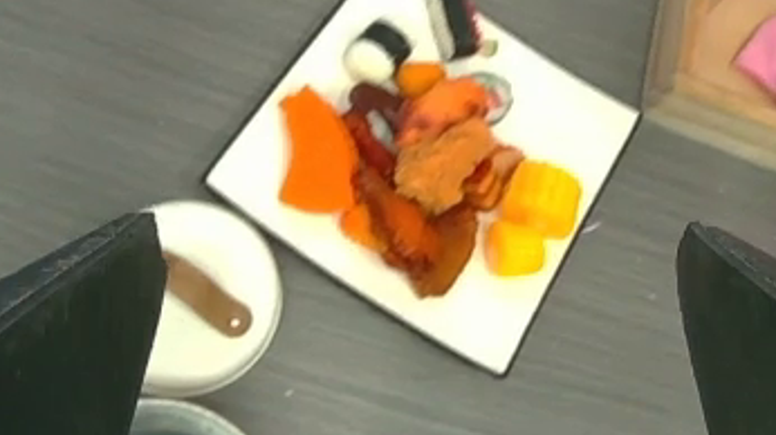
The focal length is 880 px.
In the direction the gripper is pointing, how far off is the food located at (324, 164) in millimeters? Number only. 240
